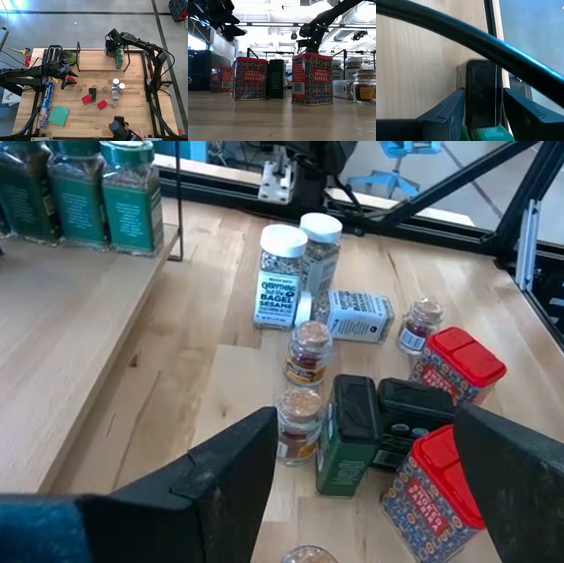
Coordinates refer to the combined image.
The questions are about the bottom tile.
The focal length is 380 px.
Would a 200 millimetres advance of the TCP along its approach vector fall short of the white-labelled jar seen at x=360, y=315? Yes.
